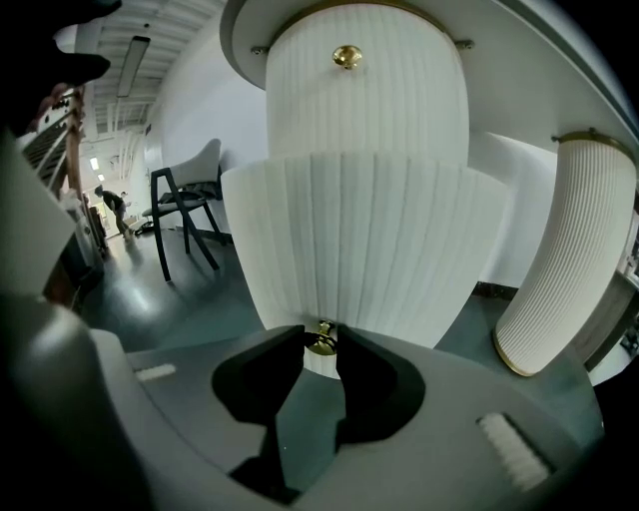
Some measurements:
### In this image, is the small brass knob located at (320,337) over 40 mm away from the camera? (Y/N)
Y

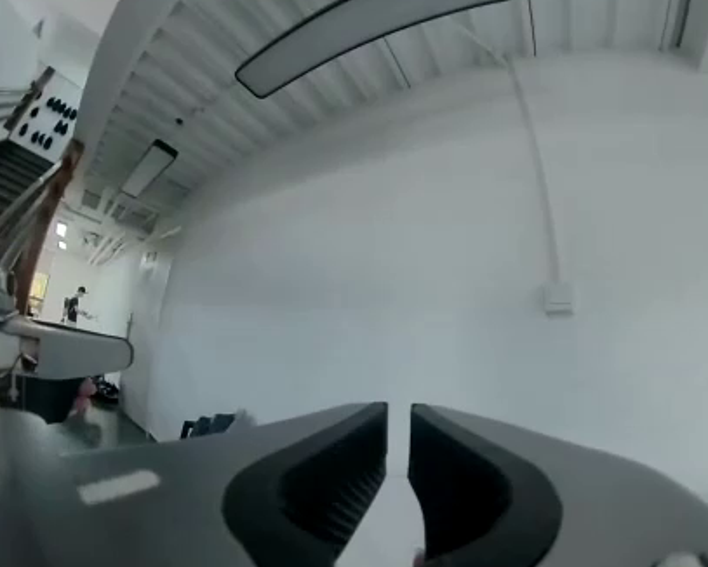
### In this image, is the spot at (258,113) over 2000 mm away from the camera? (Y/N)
N

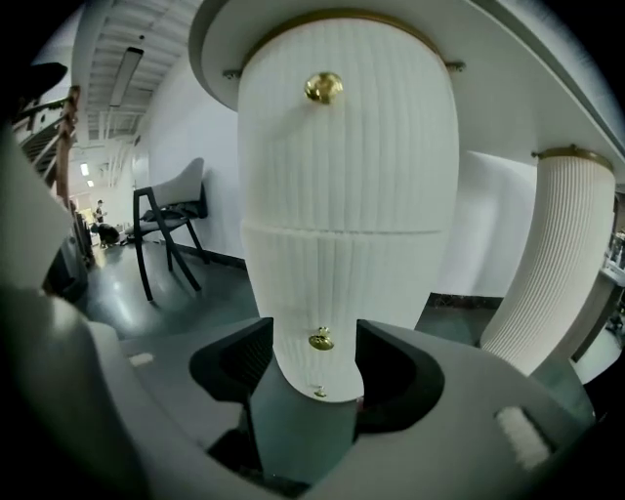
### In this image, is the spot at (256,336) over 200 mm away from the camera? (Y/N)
N

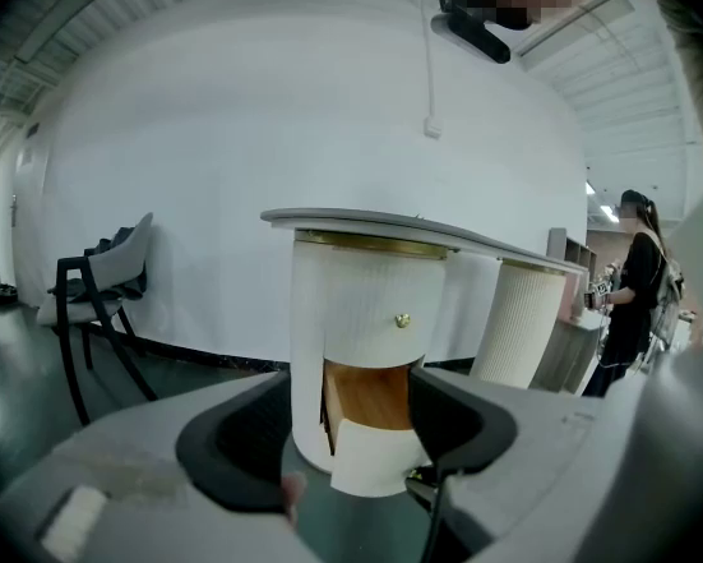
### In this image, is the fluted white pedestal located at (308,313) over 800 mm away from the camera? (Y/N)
N

